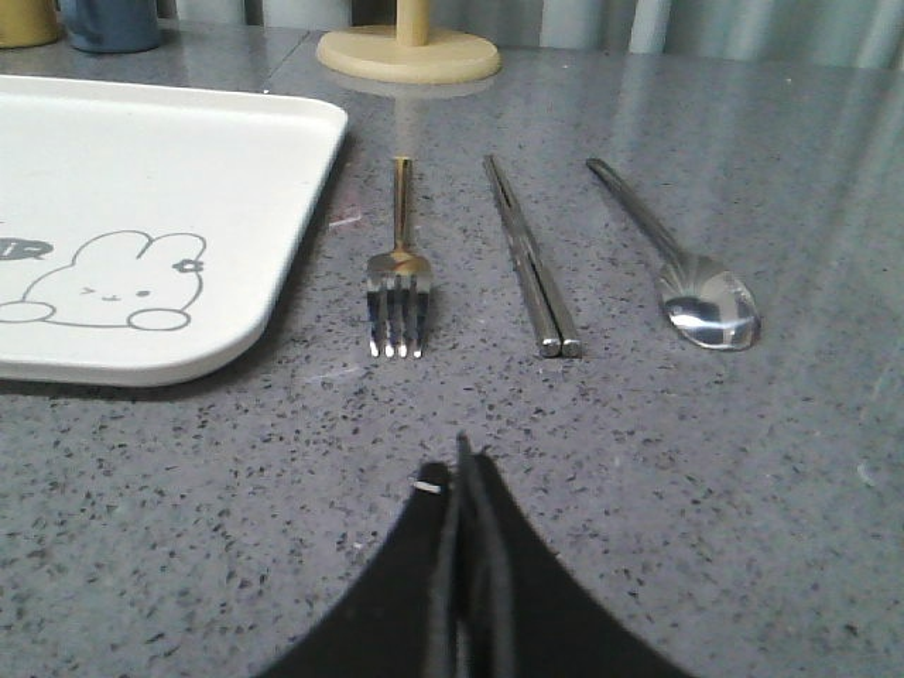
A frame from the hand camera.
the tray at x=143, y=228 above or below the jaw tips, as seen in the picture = above
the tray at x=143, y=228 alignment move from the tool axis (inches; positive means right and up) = [-5.3, 0.2]
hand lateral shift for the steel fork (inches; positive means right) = -0.9
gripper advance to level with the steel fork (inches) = 5.9
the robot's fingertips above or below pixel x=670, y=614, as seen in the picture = above
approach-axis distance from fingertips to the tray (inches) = 7.6
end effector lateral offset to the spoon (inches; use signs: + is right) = 3.6
